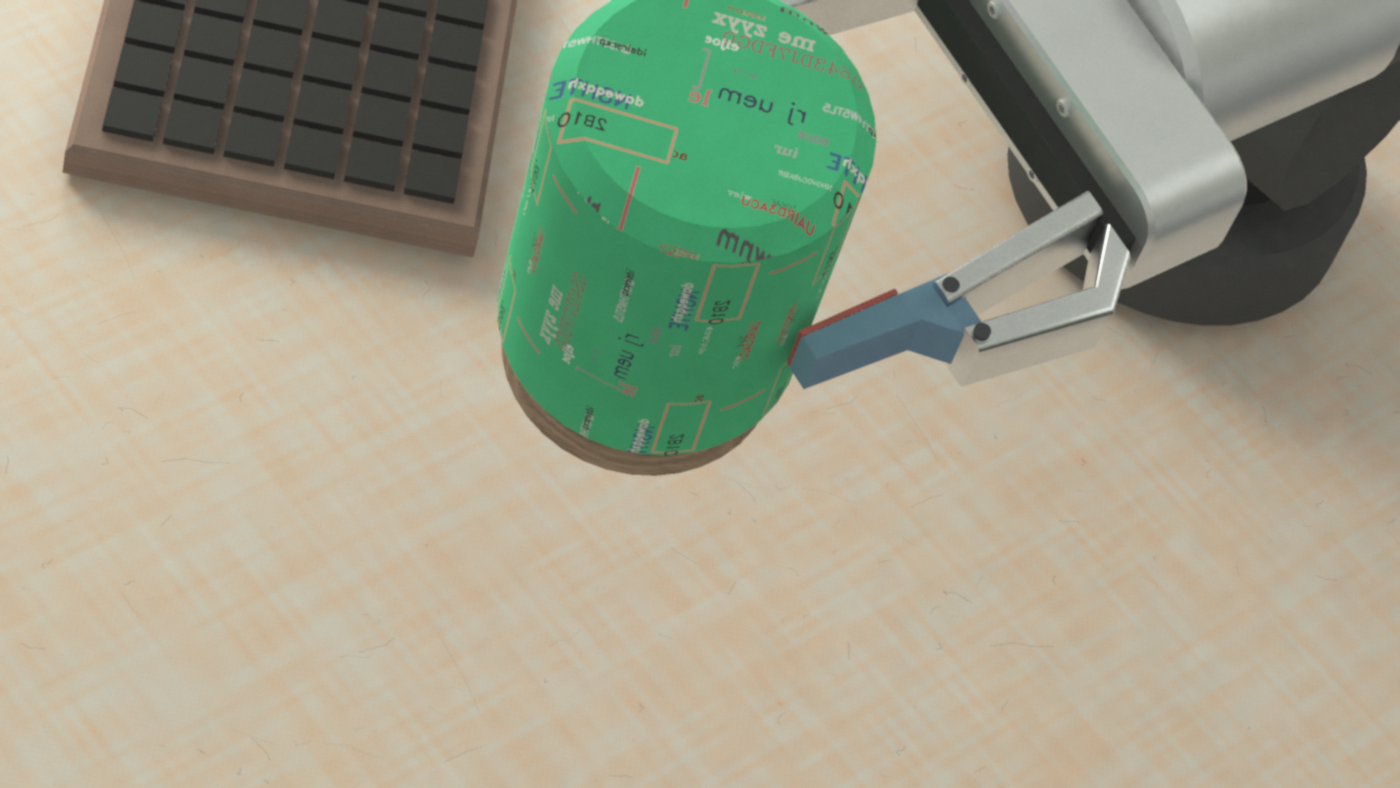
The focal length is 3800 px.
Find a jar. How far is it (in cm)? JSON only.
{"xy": [678, 226], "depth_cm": 90.2}
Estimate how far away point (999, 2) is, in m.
1.003
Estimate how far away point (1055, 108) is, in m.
0.999
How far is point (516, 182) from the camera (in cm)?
121.8
